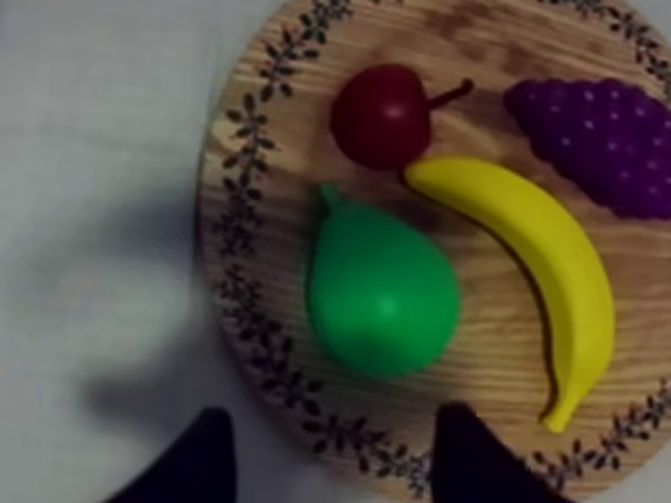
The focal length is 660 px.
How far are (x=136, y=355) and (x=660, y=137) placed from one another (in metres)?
0.27

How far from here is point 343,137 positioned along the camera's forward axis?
290 millimetres

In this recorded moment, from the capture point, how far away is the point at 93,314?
28.5cm

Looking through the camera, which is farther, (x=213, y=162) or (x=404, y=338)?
(x=213, y=162)

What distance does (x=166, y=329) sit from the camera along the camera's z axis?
28.9 centimetres

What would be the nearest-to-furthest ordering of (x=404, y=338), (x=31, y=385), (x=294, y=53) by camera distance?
(x=404, y=338) < (x=31, y=385) < (x=294, y=53)

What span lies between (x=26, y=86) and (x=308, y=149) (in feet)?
0.47

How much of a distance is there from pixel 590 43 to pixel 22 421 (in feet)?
1.15

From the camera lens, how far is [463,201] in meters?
0.29

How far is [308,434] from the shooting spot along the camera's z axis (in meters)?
0.28

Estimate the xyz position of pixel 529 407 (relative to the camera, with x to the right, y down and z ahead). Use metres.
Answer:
(0.095, 0.076, 0.306)

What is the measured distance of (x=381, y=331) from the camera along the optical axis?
254mm

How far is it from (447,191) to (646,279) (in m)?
0.13

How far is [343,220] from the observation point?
27.0 centimetres

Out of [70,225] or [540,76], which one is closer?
[70,225]

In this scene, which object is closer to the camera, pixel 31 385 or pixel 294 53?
pixel 31 385

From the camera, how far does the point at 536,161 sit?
0.33 meters

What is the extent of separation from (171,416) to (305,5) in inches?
8.06

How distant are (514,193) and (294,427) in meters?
0.14

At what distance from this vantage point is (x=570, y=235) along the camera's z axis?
28.6 centimetres

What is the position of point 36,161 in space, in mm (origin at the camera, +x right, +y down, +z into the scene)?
(-142, -44, 287)

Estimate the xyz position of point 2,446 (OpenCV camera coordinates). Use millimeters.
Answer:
(-158, 90, 271)

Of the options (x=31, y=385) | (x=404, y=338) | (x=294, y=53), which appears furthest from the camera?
(x=294, y=53)
